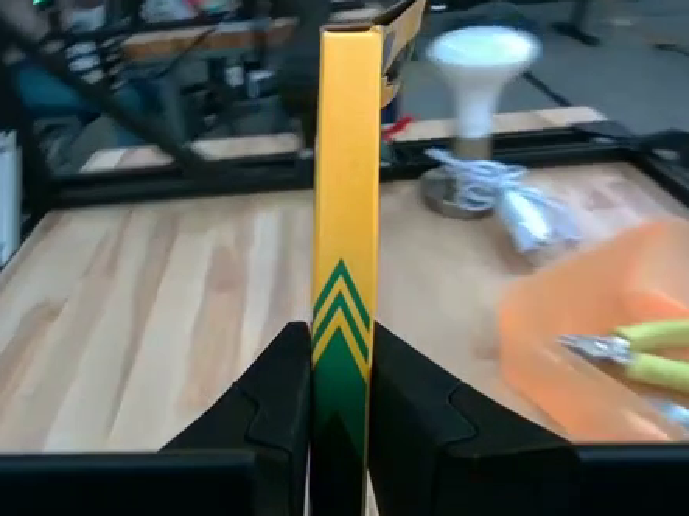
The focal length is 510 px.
**Question:** Need depth of point (420, 139) from the camera.
**Answer:** 0.670 m

**Question:** Need the farther of point (268, 393) and point (3, 185) from the camera.
**Answer:** point (3, 185)

**Question:** Length of the straight line joining point (268, 393) and point (420, 139)?
**Answer:** 0.632 m

**Question:** Of the two, point (481, 196) and point (650, 370), which one is farther back?
**Answer:** point (481, 196)

**Question:** I need to know which is nearer the camera, point (0, 106) or point (546, 25).
**Answer:** point (0, 106)

